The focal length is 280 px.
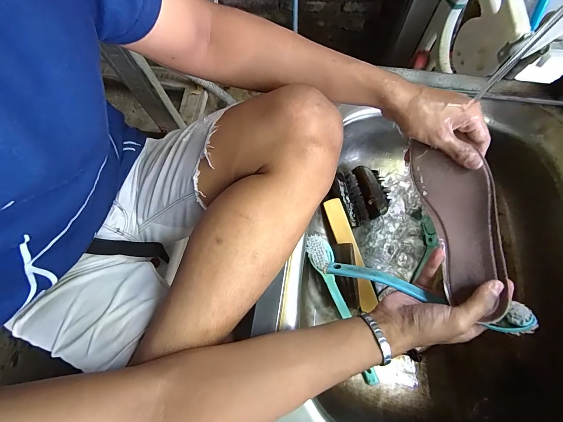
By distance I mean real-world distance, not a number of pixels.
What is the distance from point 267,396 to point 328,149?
24.9 cm

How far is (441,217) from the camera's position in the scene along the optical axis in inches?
14.40

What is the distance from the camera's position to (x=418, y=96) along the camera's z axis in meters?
0.336

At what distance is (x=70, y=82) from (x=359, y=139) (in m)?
0.418

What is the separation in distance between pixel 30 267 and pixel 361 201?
447 mm

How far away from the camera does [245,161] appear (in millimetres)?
324

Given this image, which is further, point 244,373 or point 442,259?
point 442,259

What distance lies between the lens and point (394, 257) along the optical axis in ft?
1.656

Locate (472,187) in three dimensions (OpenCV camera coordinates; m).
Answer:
(0.240, -0.029, 0.355)

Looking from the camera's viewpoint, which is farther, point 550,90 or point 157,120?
point 157,120

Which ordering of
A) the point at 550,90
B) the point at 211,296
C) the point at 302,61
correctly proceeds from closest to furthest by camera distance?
1. the point at 211,296
2. the point at 302,61
3. the point at 550,90

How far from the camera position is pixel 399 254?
1.660 ft

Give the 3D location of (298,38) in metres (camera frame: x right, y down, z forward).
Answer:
(0.020, -0.205, 0.335)

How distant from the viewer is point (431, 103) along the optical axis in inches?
13.20

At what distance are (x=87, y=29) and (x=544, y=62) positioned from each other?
78.0 centimetres

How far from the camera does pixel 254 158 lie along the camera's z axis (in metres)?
0.317

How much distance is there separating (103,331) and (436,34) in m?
1.140

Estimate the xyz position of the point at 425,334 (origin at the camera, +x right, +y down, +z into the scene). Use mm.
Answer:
(153, 131, 301)

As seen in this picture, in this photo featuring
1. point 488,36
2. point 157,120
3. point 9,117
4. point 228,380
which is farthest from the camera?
point 157,120

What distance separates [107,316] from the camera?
1.205 feet

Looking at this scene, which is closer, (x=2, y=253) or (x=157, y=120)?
(x=2, y=253)

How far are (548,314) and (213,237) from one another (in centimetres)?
48.5

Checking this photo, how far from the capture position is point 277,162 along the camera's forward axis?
0.991 feet
